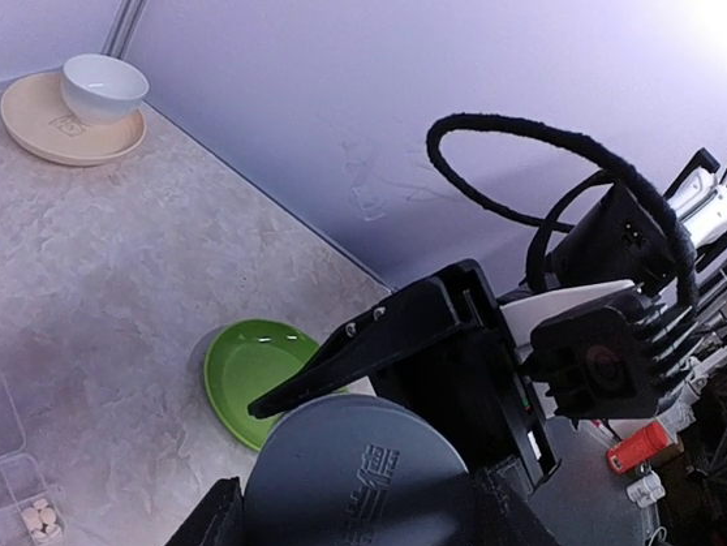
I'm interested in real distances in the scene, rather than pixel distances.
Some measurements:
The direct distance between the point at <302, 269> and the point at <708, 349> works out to 1213 millimeters.
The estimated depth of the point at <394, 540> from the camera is 84 millimeters.
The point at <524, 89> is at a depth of 555 millimeters.
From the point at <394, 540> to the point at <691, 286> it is 108 millimeters.
